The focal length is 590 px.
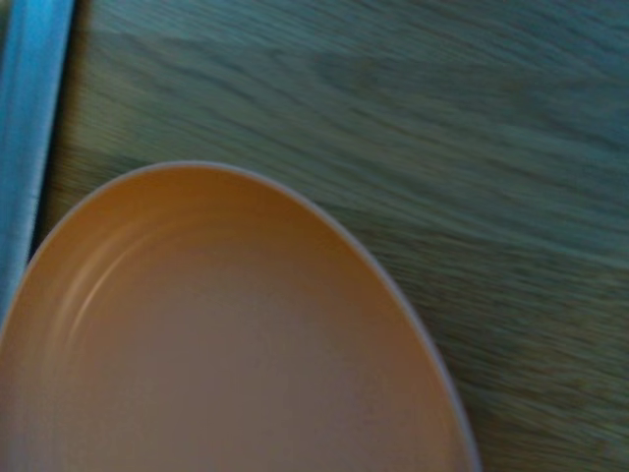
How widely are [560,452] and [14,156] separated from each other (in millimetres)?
250

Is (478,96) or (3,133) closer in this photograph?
(478,96)

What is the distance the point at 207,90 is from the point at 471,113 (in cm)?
10.3

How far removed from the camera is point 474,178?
18.0cm

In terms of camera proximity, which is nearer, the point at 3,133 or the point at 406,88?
the point at 406,88

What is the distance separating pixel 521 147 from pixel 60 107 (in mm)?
200

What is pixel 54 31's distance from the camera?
0.864 ft

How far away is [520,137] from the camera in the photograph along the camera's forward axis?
0.17 meters

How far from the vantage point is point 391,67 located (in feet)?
0.64

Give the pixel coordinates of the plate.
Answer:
(217, 354)

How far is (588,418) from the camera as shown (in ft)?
0.54

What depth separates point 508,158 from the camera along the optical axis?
0.579ft

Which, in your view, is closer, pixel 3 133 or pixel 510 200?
pixel 510 200

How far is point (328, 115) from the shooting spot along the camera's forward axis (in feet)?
0.67

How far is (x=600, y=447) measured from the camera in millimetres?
162

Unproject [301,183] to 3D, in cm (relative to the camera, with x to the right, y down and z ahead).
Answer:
(-0.8, -2.0, 20.8)

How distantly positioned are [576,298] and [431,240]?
4.4 centimetres

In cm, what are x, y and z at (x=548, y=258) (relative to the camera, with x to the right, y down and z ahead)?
(6.5, 0.5, 17.0)
